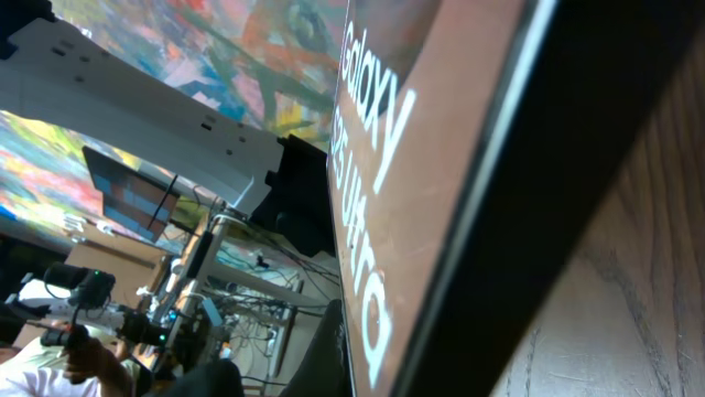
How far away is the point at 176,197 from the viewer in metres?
1.656

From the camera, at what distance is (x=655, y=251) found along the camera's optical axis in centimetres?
20.0

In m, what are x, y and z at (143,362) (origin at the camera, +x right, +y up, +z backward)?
(-0.799, -0.645, -1.378)

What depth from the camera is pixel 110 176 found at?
1555 millimetres

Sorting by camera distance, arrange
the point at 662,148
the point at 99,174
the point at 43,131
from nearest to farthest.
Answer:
the point at 662,148
the point at 99,174
the point at 43,131

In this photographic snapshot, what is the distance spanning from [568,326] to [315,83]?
931 mm

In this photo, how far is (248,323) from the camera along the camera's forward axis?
9.360ft

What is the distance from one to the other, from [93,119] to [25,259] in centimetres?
481.3

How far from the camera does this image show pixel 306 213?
0.322 metres

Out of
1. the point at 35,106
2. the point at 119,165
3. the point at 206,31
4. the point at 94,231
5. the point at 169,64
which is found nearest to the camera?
the point at 35,106

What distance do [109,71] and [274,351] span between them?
238.6cm

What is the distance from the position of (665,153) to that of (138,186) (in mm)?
1767

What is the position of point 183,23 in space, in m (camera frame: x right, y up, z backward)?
(-0.445, 0.464, -0.952)

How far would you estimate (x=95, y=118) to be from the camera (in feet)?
0.853

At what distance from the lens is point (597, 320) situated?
0.209 m

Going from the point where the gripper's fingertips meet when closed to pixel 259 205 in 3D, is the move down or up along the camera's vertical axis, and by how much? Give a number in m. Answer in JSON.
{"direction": "up", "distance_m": 0.027}

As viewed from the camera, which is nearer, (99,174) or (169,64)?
(169,64)

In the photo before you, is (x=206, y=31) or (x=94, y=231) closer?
(x=206, y=31)

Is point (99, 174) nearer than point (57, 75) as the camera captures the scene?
No

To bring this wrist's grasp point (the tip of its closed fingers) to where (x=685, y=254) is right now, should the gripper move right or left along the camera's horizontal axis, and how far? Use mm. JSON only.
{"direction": "right", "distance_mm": 180}

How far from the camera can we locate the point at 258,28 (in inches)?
35.62

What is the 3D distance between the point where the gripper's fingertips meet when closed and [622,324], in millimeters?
189

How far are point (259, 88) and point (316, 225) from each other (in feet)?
2.923

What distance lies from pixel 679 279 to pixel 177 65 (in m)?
1.238

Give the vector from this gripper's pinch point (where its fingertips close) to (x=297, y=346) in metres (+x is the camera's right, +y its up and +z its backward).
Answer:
(-0.309, -0.875, -2.065)

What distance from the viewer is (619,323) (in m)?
0.200

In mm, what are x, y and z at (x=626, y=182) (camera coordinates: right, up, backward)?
(180, 9, -229)
